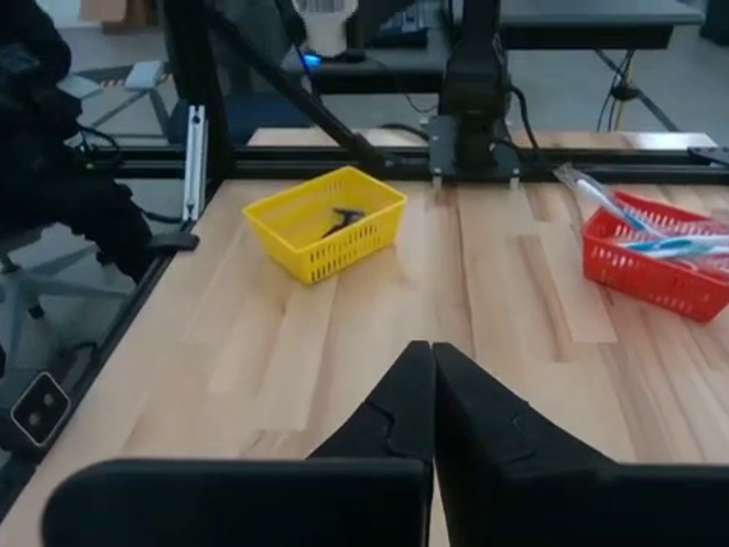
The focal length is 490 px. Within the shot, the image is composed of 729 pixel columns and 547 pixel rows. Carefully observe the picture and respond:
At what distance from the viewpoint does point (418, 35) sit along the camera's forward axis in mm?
1003

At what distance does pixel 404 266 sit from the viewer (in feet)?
1.785

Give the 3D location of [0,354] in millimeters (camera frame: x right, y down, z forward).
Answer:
(-882, 198, 1233)

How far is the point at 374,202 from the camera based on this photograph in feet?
1.914

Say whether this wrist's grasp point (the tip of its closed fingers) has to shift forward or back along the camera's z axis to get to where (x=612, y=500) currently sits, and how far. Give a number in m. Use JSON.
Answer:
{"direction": "back", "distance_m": 0.073}

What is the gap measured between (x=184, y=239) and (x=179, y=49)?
0.772ft

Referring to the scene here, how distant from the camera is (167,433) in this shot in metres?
0.392

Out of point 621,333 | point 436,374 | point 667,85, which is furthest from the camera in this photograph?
point 667,85

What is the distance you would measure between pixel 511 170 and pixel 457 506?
638 mm

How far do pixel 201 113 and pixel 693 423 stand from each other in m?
0.643

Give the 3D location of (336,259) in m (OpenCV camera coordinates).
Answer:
(-0.029, -0.015, 0.526)

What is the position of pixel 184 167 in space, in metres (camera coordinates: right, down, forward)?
(-0.257, -0.151, 0.720)

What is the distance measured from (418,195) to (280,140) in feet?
0.909

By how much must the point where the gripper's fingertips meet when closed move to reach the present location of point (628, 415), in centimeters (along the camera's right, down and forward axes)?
(19.5, 9.5, 27.2)

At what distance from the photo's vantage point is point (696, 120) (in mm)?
2971

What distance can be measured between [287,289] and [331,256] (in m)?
0.058

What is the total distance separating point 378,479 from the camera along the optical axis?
0.035 meters

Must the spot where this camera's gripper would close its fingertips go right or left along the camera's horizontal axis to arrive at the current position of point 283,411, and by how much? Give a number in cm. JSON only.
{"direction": "left", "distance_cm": 8.2}

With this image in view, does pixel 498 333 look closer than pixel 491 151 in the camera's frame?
Yes

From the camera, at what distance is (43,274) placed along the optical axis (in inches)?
68.61

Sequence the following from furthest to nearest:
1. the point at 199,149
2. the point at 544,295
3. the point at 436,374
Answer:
the point at 199,149 → the point at 544,295 → the point at 436,374

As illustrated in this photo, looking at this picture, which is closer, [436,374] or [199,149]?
[436,374]

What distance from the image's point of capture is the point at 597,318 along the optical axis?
46.7 centimetres

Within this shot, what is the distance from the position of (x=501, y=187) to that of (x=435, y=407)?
0.634 m

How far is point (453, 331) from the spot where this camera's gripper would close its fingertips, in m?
0.363

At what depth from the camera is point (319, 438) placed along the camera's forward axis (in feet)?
1.250

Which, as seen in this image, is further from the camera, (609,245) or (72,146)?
(72,146)
